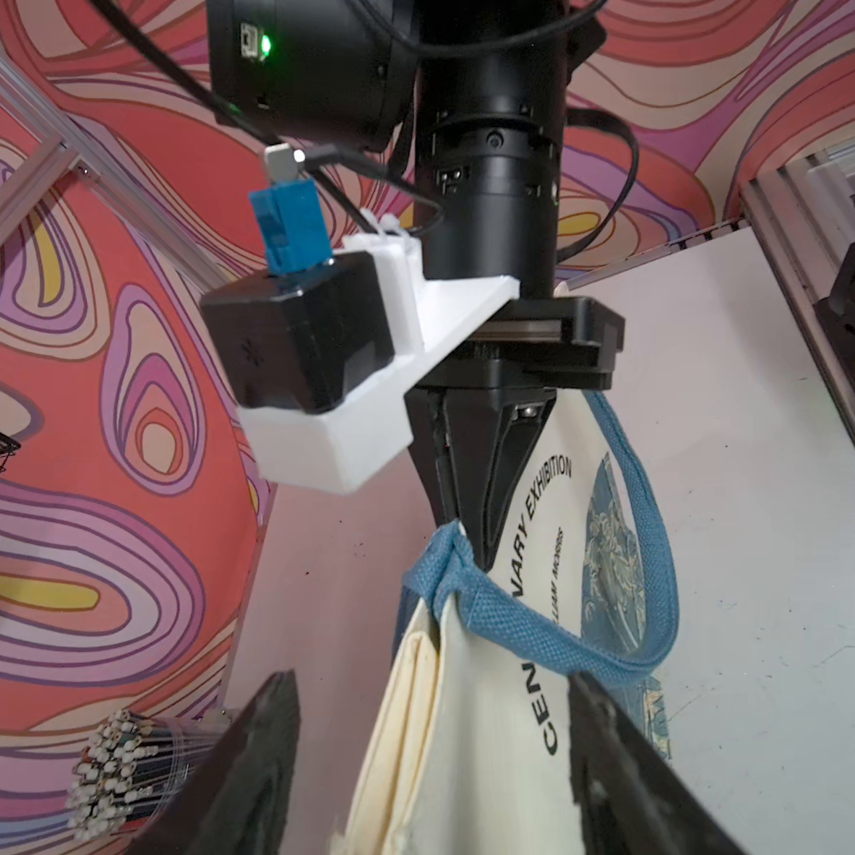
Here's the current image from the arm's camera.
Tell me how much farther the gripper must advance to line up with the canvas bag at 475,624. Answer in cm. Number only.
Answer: 4.7
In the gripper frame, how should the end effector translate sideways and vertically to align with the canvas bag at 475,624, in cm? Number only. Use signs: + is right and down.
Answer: [1.5, 3.3]
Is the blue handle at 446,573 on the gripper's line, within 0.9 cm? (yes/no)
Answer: No
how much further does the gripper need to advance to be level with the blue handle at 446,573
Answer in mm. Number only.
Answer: 55
